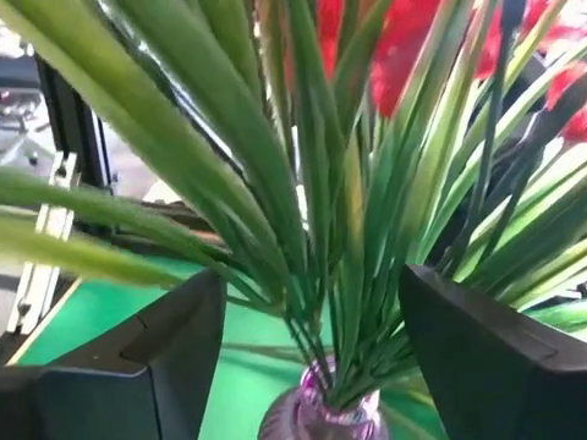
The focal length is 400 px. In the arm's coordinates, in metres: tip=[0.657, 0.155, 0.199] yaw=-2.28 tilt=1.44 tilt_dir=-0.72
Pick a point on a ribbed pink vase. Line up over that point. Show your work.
Ribbed pink vase: at (300, 419)
Where the gripper would land: (323, 282)
Error right in the image ≈ 0.002 m
Error up in the image ≈ 0.014 m, after correcting for the viewing angle (in raw pixels, the point is below the landing spot)
Image right, in the arm's axes = (cos(yaw), sin(yaw)) = (cos(-2.28), sin(-2.28)) = (-0.651, -0.759)
Image up, in the arm's axes = (-sin(yaw), cos(yaw)) = (0.759, -0.651)
Move = error right × image right + error up × image up = 0.002 × (-0.651, -0.759) + 0.014 × (0.759, -0.651) = (0.009, -0.011) m
Goal = tip + move = (0.657, 0.155) + (0.009, -0.011) = (0.666, 0.144) m
Distance to move = √(0.009² + (-0.011)²) = 0.014 m
Lined up before the move (within 0.02 m)? 0.014 < 0.02, so yes
